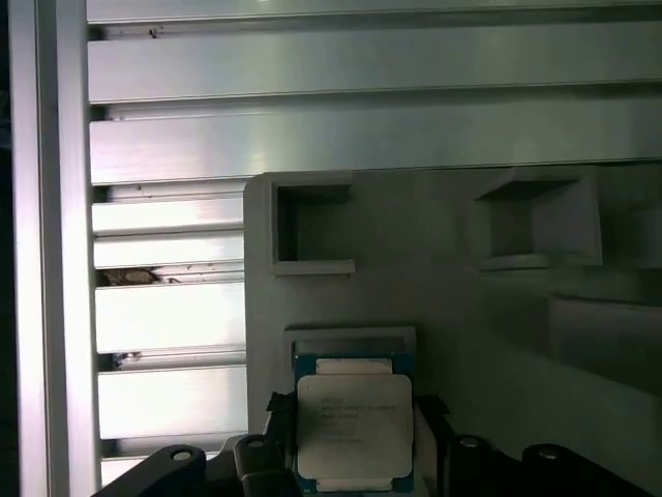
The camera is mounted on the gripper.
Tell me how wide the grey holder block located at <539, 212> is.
For the grey holder block located at <539, 212>, the width is 0.049 metres.

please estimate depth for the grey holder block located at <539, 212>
From where the picture was taken, the grey holder block located at <539, 212> is about 0.184 metres away.

